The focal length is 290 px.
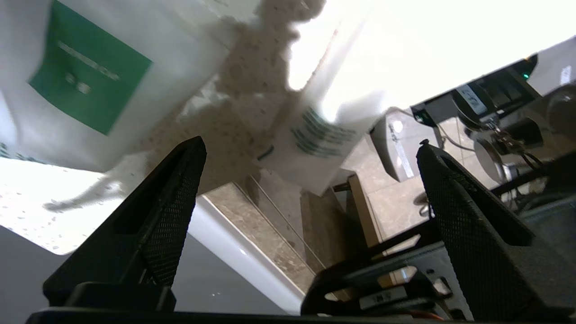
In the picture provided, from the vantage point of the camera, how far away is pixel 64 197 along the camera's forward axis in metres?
0.154

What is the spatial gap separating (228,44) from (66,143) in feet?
0.209

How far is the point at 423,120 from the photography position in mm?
894

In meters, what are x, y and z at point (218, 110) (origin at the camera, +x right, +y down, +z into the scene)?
(-0.031, -0.023, 0.126)

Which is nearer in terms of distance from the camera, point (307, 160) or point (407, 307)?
point (307, 160)

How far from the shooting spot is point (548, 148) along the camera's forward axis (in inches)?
15.58

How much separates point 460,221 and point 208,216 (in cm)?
47.8

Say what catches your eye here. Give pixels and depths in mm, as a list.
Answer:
- pouch (90, 81): 87 mm

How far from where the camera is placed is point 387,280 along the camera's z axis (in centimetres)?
24.9

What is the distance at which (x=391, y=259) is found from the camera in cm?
23.9

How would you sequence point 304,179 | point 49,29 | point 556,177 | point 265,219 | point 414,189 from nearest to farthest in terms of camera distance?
point 49,29
point 304,179
point 556,177
point 265,219
point 414,189

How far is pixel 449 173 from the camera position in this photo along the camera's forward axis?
99 mm

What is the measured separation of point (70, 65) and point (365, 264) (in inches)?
9.28

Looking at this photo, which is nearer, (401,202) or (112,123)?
(112,123)

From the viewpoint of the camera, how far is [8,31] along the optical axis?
88mm

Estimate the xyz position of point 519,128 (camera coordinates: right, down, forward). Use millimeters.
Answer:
(344, -56, 442)

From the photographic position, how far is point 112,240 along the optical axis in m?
0.072

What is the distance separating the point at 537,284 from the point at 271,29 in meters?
0.106
